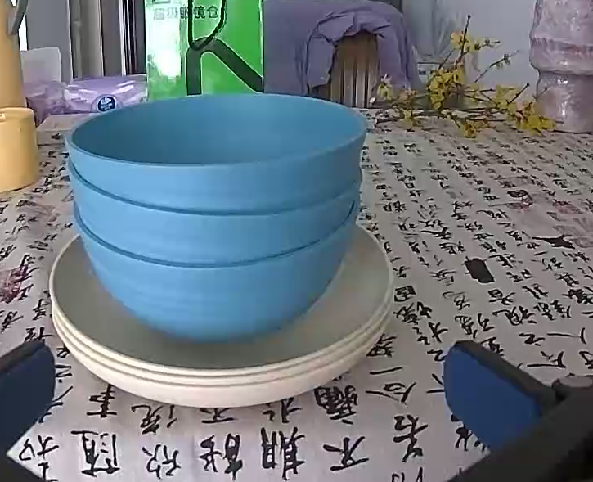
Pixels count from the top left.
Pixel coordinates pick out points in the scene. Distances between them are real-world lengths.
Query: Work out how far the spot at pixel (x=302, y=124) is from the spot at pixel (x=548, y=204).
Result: 34.2cm.
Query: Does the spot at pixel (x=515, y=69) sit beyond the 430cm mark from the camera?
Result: No.
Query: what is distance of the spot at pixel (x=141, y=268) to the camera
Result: 25.6cm.
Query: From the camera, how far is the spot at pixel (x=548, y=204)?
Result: 57.3cm.
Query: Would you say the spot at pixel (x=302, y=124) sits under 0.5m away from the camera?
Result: Yes.
